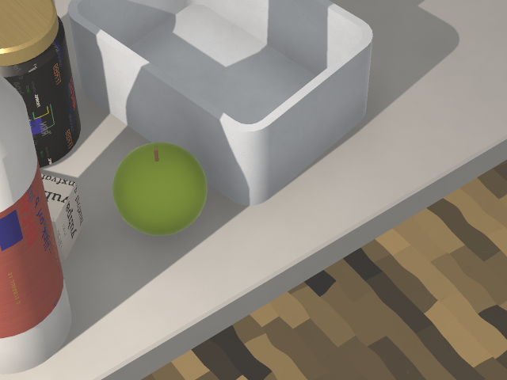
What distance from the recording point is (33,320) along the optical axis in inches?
28.13

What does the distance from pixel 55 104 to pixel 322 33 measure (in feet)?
0.649

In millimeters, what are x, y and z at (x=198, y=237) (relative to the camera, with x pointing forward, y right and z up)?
(812, -37, -32)

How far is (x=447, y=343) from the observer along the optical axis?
1591 millimetres

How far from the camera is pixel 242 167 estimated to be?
799 mm

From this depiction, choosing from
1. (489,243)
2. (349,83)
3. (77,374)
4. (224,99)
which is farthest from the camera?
(489,243)

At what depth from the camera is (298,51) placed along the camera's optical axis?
2.960 ft

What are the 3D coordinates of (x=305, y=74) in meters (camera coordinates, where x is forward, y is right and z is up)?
(0.905, 0.039, 0.087)

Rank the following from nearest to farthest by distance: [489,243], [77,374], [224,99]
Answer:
[77,374], [224,99], [489,243]

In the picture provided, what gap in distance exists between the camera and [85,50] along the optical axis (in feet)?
2.803

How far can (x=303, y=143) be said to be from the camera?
0.826 meters

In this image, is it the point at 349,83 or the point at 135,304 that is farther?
the point at 349,83

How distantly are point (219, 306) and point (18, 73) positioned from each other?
0.647 ft

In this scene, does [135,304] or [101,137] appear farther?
[101,137]

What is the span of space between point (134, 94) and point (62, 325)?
179mm

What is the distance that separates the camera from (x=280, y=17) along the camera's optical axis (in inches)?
35.13

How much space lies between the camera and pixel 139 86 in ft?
2.718

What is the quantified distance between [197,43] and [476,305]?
0.827 metres

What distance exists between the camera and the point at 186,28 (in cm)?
93.8

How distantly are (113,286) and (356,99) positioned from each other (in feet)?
0.713

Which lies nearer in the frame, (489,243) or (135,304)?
(135,304)

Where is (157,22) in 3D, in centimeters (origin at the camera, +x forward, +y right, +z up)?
(93.5, -7.4, 12.9)

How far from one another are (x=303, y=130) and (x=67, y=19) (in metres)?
0.243
